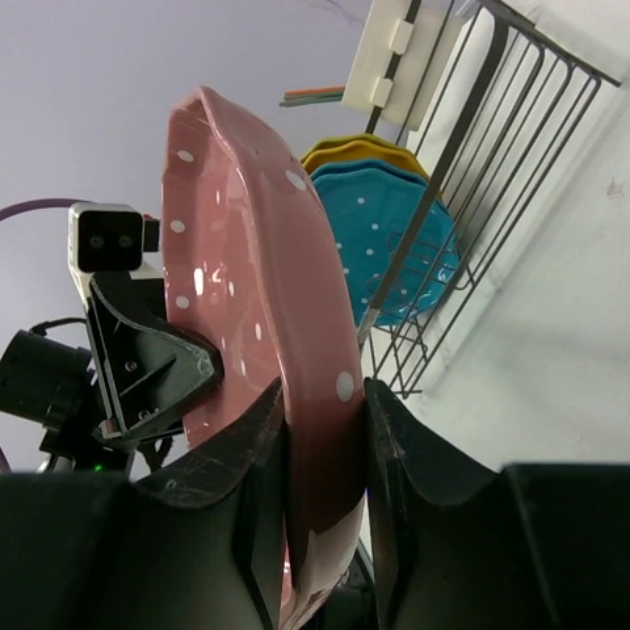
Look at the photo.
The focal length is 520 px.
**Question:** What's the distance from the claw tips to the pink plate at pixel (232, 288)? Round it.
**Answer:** It measures 9 cm.

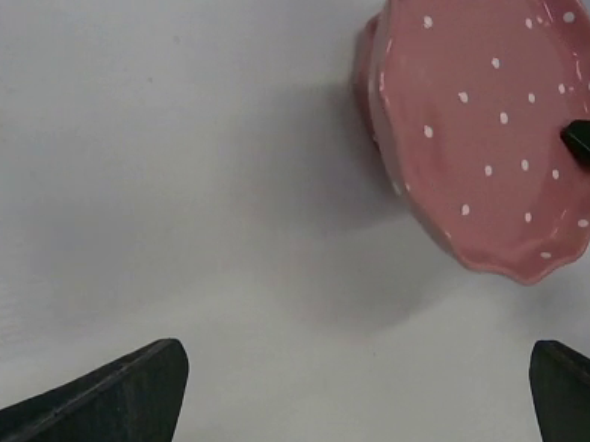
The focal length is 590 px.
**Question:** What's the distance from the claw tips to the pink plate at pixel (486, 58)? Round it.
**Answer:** It measures 24 cm.

